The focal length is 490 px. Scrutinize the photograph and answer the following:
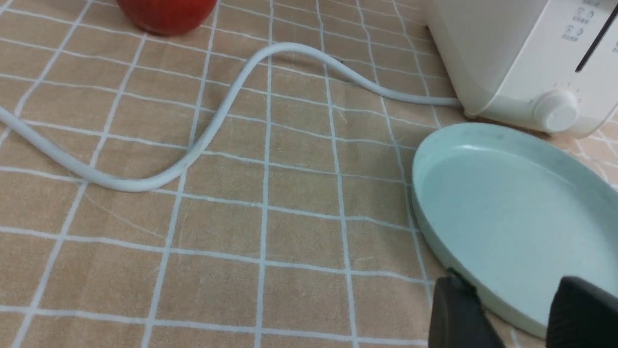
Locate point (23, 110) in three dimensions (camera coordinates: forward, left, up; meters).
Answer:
(0.270, 0.154, 0.034)

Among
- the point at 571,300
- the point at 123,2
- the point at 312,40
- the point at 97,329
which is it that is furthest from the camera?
the point at 312,40

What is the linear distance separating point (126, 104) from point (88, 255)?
0.370 feet

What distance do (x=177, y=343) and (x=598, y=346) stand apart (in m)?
0.164

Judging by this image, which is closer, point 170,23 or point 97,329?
point 97,329

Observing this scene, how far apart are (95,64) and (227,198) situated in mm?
130

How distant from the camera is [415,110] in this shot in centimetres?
41.8

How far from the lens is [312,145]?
0.337m

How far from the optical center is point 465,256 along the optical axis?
0.293 m

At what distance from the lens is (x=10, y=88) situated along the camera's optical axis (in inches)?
10.95

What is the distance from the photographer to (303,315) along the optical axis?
23.8 cm

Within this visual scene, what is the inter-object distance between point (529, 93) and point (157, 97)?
0.894 ft

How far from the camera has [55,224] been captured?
22.7 centimetres

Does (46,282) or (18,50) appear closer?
(46,282)

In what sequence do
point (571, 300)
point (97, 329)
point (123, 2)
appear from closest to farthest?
point (571, 300) < point (97, 329) < point (123, 2)

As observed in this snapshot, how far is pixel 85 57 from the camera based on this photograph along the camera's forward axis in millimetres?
320

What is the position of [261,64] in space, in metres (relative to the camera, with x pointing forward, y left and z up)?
(0.387, 0.037, 0.085)

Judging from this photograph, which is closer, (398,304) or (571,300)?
(571,300)

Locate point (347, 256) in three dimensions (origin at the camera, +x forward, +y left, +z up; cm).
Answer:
(27.4, -2.2, -4.7)

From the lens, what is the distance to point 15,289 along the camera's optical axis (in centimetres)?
19.9

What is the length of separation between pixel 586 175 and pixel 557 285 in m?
0.301

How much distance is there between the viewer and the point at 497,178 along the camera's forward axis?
1.190 ft

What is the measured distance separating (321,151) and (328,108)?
0.055 meters
